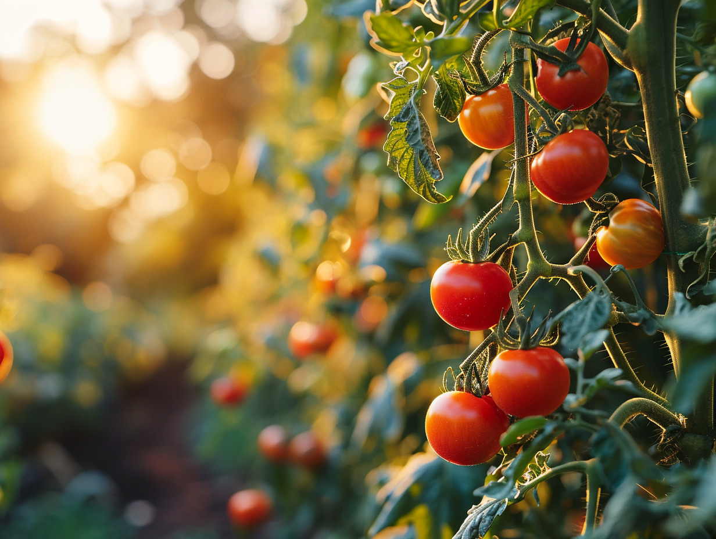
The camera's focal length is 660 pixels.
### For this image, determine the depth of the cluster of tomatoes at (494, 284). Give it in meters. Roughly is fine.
roughly 0.33 m

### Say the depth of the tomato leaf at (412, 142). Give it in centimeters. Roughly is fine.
roughly 33 cm

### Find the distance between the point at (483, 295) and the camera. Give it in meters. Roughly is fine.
roughly 0.33 m

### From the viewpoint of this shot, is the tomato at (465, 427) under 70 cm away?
yes

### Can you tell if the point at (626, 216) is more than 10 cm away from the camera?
yes

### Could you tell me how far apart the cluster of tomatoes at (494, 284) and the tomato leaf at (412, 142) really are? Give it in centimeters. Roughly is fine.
roughly 8 cm

